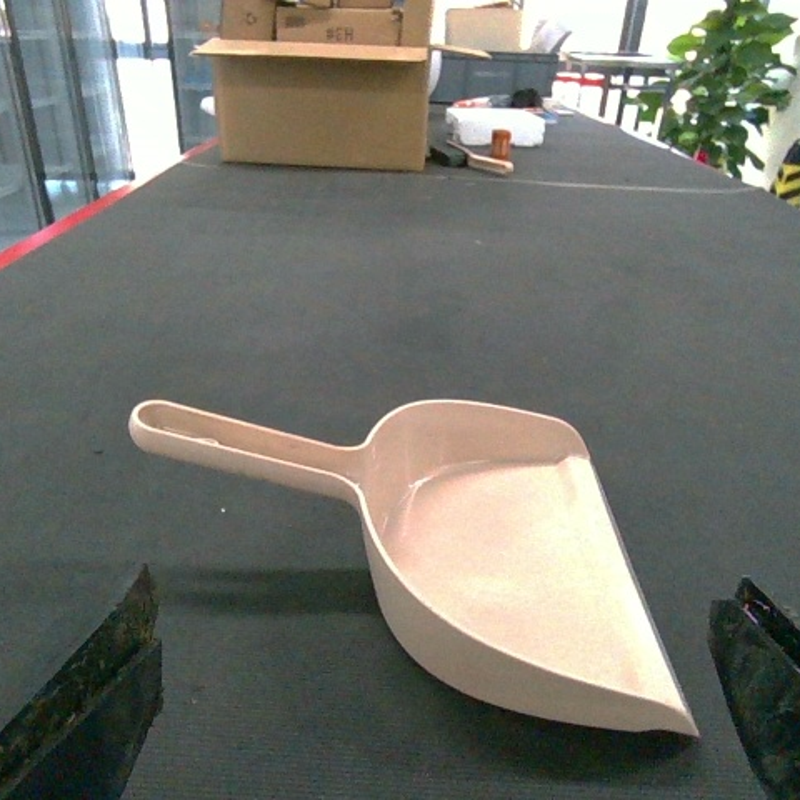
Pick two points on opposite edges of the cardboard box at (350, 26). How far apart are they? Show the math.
Physical size ≈ 25.8 cm
Edges: (275, 25), (400, 27)
Size in the image = √((400 − 275)² + (27 − 25)²) = 125 px
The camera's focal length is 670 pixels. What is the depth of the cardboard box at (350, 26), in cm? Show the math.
Depth = focal length × physical size / size in the image = 670 × 25.8 / 125 = 138.3 cm
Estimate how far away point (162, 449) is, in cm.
35.1
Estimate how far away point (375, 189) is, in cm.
133.0
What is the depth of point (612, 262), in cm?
90.9
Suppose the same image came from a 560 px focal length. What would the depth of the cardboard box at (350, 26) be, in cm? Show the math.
Depth = focal length × physical size / size in the image = 560 × 25.8 / 125 = 115.6 cm
